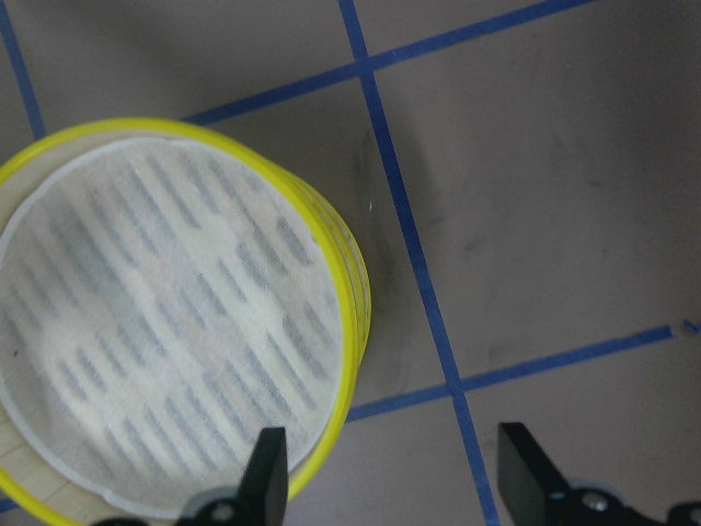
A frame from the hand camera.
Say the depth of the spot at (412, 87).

0.351 metres

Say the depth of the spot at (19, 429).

0.283 metres

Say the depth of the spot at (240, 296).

0.281 metres

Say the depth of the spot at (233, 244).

0.277 metres

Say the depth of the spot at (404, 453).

0.368 metres

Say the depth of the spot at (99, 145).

0.256 metres

